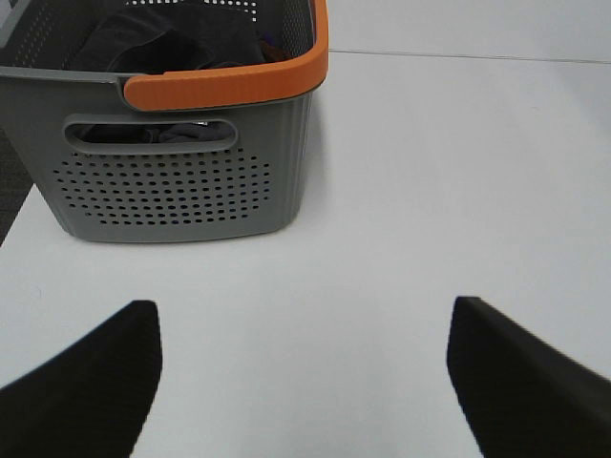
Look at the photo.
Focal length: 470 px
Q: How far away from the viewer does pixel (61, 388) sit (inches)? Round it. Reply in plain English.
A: Seen from the camera, pixel (61, 388) lies at a depth of 3 inches.
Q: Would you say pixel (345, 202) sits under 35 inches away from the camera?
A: yes
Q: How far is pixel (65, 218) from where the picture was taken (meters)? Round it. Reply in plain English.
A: Pixel (65, 218) appears at a camera distance of 0.42 meters.
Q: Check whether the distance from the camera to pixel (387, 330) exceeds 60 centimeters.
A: no
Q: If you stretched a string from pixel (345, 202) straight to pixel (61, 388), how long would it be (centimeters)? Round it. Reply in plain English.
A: Measured in 3D, the distance from pixel (345, 202) to pixel (61, 388) is 44 centimeters.
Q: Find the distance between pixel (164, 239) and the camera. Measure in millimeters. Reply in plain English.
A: Pixel (164, 239) is at a depth of 444 millimeters.
